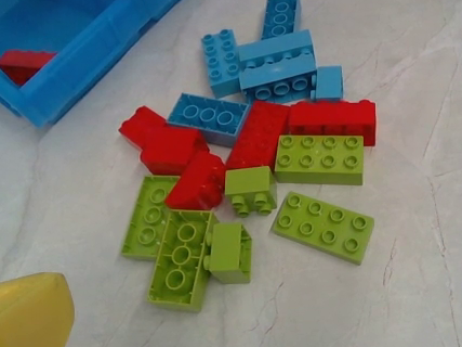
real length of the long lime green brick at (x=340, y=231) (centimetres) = 6
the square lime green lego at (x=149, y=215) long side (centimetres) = 6
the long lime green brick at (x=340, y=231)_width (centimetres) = 3
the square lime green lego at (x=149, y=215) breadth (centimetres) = 3
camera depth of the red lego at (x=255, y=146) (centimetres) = 32
